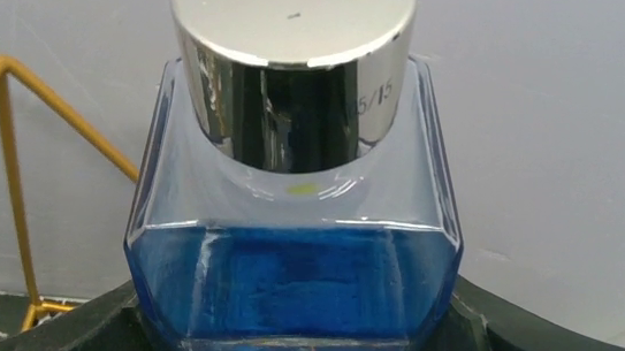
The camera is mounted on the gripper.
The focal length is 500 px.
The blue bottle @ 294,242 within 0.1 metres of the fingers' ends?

yes

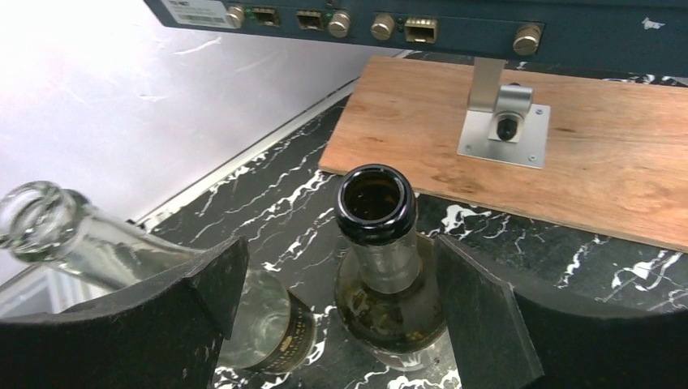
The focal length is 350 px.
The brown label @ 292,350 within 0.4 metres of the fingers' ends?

yes

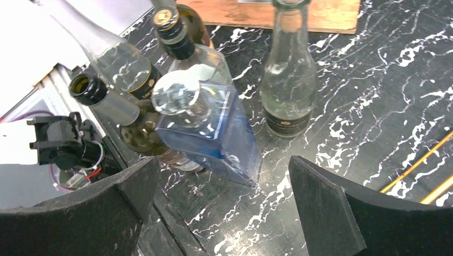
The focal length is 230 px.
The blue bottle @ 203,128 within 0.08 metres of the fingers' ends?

yes

